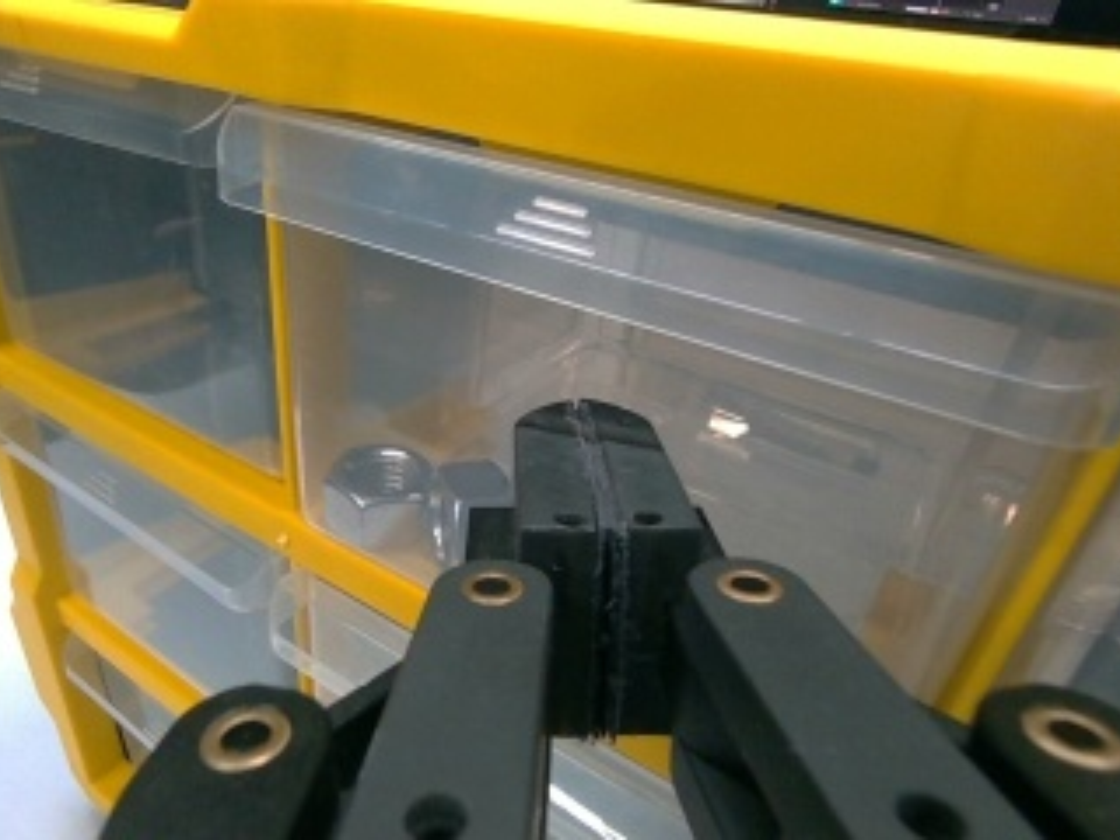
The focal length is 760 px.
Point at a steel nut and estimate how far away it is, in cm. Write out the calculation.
Pixel: (376, 484)
Opposite edges: (379, 446), (379, 547)
Apparent size = 547 − 446 = 101 px
Actual size ≈ 1.9 cm
Depth = focal length × actual size / apparent size = 760 × 1.9 / 101 = 14.3 cm
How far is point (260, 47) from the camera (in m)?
0.105
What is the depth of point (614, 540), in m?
0.083
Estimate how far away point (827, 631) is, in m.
0.067
